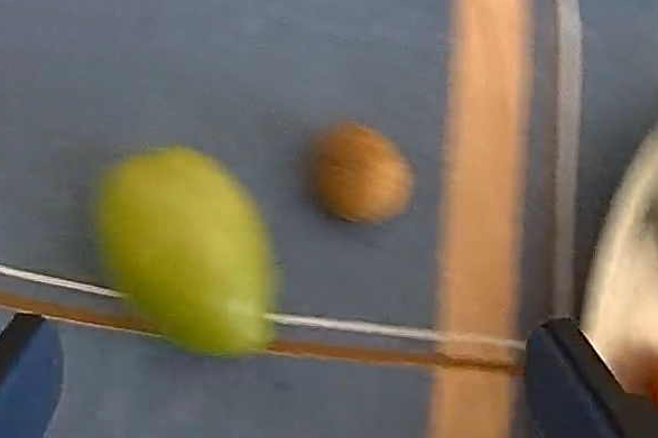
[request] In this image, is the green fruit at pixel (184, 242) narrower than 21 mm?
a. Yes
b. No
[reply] b.
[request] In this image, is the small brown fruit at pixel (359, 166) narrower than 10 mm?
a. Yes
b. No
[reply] b.
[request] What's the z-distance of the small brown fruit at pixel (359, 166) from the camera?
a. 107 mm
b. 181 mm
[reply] b.
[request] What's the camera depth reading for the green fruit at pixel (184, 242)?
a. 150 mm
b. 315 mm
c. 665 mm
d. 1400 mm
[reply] a.
